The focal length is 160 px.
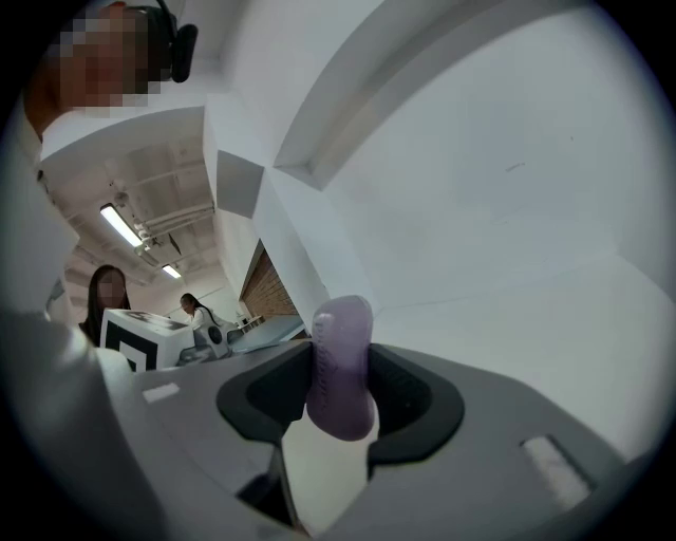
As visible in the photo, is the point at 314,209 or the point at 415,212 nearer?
the point at 415,212

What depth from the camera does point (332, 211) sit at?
24.29 inches

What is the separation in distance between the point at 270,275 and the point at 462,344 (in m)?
1.584

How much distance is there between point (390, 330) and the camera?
1.525 ft

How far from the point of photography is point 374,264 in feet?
1.905

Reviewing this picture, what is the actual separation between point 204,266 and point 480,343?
6.564 metres

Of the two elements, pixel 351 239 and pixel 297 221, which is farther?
pixel 351 239

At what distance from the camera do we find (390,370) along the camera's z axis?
0.235 ft

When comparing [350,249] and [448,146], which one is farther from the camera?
[350,249]

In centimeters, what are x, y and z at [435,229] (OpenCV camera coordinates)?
(25.6, -10.1, 38.7)

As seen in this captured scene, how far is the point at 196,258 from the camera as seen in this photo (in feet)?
12.675

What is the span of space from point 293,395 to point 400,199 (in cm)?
48.0

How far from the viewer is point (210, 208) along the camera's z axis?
211.1 centimetres

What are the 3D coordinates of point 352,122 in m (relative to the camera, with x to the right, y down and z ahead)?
(0.036, -0.459, 0.401)

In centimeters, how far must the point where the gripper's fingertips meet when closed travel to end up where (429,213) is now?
41.7

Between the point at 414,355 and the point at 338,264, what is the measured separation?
50.2cm

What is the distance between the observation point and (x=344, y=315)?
98 mm

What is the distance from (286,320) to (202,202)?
8.527 feet

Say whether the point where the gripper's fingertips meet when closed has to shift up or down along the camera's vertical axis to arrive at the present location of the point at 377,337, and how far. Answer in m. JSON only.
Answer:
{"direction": "down", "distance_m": 0.164}

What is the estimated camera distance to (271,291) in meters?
1.727

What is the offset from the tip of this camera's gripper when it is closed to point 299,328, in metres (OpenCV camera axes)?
(-0.308, 0.413, 1.048)

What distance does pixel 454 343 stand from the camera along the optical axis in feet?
0.929

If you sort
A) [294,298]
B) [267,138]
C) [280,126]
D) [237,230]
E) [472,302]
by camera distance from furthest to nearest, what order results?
[237,230] → [294,298] → [267,138] → [280,126] → [472,302]

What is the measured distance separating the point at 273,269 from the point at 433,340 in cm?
140.7

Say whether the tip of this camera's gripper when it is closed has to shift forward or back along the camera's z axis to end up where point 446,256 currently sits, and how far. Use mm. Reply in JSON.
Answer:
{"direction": "forward", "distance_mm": 287}

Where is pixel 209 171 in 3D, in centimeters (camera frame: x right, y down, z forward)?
(-69.3, -50.5, 62.7)

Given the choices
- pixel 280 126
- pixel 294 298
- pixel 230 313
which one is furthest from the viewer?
pixel 230 313
